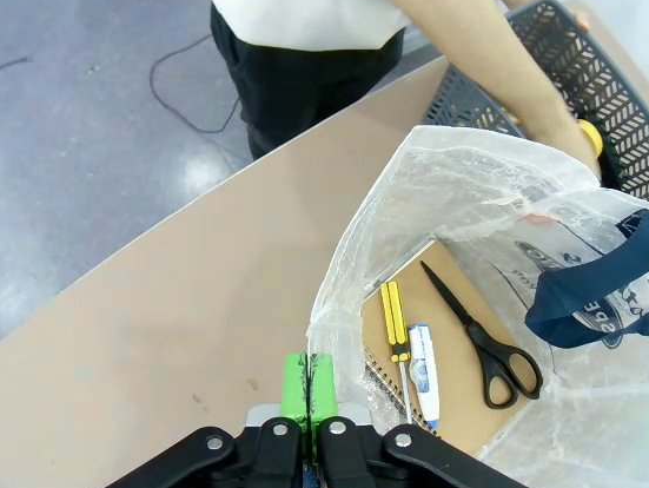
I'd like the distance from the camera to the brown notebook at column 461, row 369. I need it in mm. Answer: 420
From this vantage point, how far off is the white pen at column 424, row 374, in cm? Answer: 39.2
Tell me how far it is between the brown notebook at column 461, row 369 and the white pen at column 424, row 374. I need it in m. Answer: 0.055
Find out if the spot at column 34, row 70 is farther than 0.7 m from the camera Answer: Yes
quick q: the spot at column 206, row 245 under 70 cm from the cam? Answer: Yes
